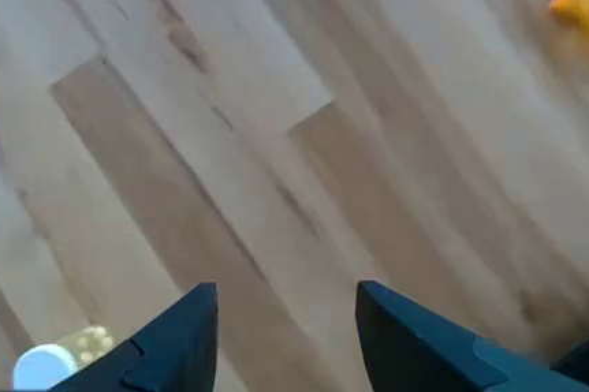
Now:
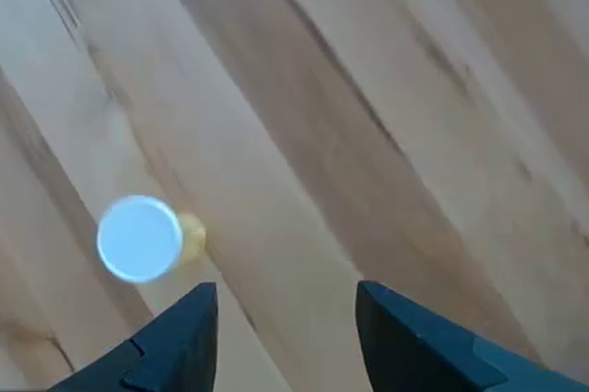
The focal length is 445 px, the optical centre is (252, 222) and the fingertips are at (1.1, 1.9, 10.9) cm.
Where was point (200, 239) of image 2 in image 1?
[107, 345]
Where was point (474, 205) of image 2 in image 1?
[322, 313]
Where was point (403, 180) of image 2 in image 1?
[267, 299]
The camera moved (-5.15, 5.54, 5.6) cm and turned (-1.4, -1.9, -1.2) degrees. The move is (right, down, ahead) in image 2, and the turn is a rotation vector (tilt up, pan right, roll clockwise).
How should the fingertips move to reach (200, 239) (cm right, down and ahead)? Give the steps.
Same point in image 1: (107, 345)
Lens distortion: small
Corrected for the turn = (107, 345) rotated by (1.4, 1.9, 1.2) degrees = (122, 329)
Disparity in y = 329 − 239 = 90 px
Pixels from centre = 329 − 222 = 107 px
Depth = (focal length × move down − pixels from centre × move ahead) ÷ disparity = (445 × 5.54 − 107 × 5.6) ÷ 90 = (2465.3 − 599.2) ÷ 90 = 1866.1 ÷ 90 = 20.7 cm
Right of the camera = (x − centre x) × depth ÷ focal length = (200 − 252) × 20.7 ÷ 445 = -2.4 cm
Down from the camera = (y − centre y) × depth ÷ focal length = (239 − 222) × 20.7 ÷ 445 = 0.8 cm
Offset = (right, down, depth) − fingertips = (-2.4, 0.8, 20.7) − (1.1, 1.9, 10.9) = (-3.5, -1.1, 9.8) cm
If I closed now, would that point be between the fingertips? no
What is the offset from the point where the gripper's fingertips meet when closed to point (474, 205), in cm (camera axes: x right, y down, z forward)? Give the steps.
Same point in image 1: (322, 313)
Lens distortion: small
Corrected for the turn = (322, 313) rotated by (1.4, 1.9, 1.2) degrees = (335, 304)
Disparity in x = 335 − 474 = -139 px
Pixels from centre = 335 − 252 = 83 px
Depth = (focal length × move right − pixels from centre × move ahead) ÷ disparity = (445 × (-5.15) − 83 × 5.6) ÷ (-139) = (-2291.75 − 464.8) ÷ (-139) = -2756.55 ÷ (-139) = 19.8 cm
Right of the camera = (x − centre x) × depth ÷ focal length = (474 − 252) × 19.8 ÷ 445 = 9.9 cm
Down from the camera = (y − centre y) × depth ÷ focal length = (205 − 222) × 19.8 ÷ 445 = -0.8 cm
Offset = (right, down, depth) − fingertips = (9.9, -0.8, 19.8) − (1.1, 1.9, 10.9) = (8.8, -2.7, 8.9) cm
If I closed now, would that point be between the fingertips? no
